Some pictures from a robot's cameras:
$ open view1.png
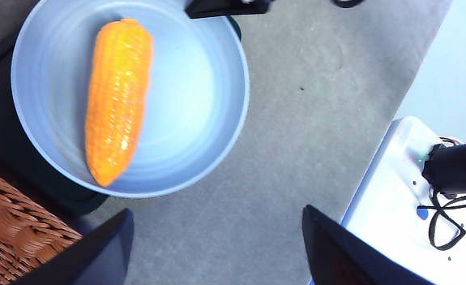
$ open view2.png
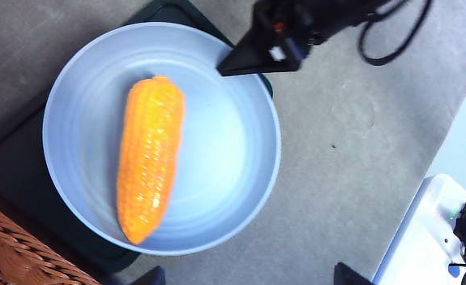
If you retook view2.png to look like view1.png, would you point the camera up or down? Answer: down
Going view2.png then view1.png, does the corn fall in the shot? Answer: no
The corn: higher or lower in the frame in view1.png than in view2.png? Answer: higher
